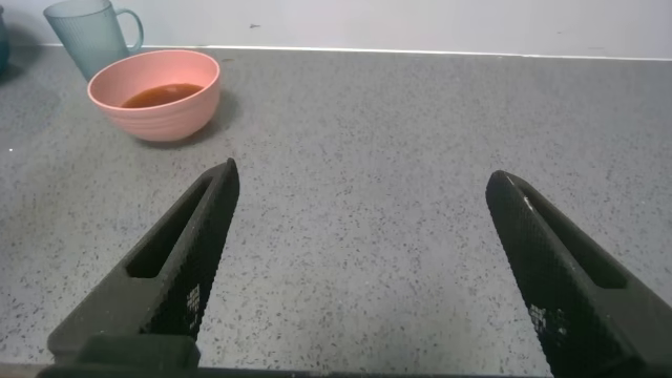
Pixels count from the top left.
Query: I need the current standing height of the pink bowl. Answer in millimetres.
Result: ~72 mm.
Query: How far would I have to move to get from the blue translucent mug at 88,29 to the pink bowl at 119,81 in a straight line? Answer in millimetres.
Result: ~88 mm.
